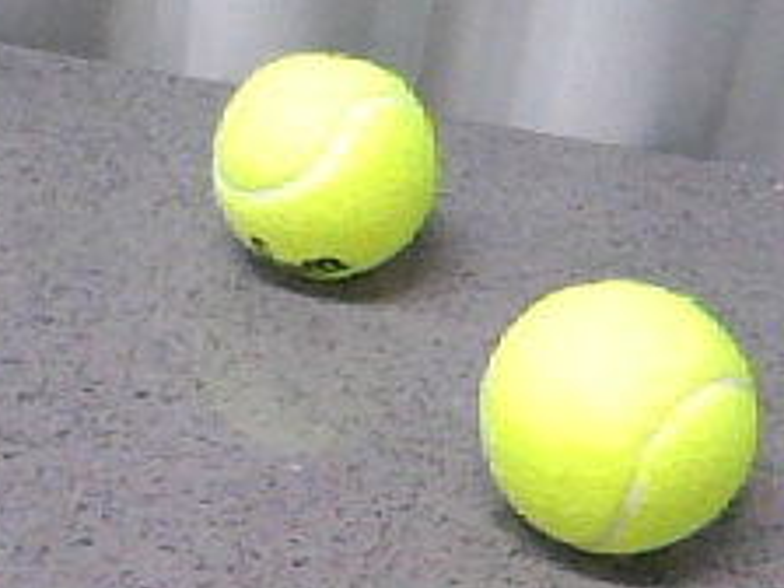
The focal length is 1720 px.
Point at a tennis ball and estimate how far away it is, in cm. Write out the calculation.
Location: (614, 393)
Edges: (481, 416), (757, 416)
Size in the image = 757 - 481 = 276 px
Actual size ~ 6.5 cm
Distance = focal length * actual size / size in the image = 1720 * 6.5 / 276 = 40.5 cm
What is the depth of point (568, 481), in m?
0.401
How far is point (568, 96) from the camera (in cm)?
64.6
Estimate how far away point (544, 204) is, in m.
0.592
